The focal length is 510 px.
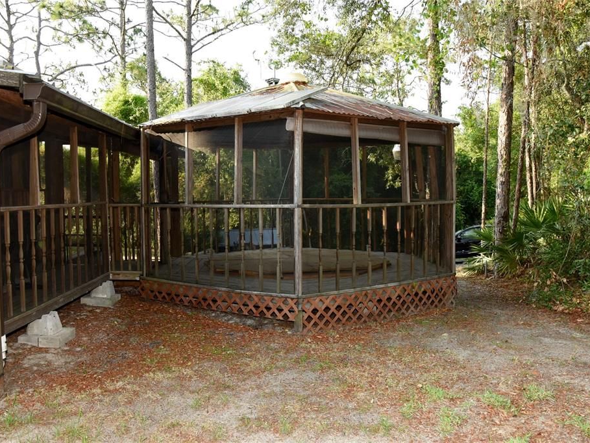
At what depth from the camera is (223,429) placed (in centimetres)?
366

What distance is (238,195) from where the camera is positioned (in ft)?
21.6

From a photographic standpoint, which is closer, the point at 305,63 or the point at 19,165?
the point at 19,165

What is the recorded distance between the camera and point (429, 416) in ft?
12.7

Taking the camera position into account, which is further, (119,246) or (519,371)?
(119,246)

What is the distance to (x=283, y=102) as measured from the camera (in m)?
6.10

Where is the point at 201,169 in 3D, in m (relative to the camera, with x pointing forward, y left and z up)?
(7.93, 1.46, 0.81)

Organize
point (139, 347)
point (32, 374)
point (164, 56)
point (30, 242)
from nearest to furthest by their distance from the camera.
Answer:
point (32, 374) → point (139, 347) → point (30, 242) → point (164, 56)

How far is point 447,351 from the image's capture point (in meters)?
5.48

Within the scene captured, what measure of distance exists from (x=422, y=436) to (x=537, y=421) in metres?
0.91

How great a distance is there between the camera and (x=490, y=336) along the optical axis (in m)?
6.13

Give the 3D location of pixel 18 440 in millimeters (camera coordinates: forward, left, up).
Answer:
(3430, 1876, -1482)

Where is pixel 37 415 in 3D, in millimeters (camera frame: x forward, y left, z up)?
(3804, 1933, -1457)

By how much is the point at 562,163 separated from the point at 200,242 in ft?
21.2

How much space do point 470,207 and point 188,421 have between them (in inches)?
829

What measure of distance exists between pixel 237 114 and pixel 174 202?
2657mm

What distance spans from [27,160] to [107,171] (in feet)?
4.52

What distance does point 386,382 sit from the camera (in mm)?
4577

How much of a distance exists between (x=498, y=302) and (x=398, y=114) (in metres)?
3.58

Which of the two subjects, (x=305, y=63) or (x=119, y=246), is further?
(x=305, y=63)

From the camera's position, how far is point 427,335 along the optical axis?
613 cm

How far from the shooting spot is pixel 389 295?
6848 mm

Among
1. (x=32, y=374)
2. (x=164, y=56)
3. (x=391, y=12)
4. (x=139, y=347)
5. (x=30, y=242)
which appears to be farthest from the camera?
(x=164, y=56)
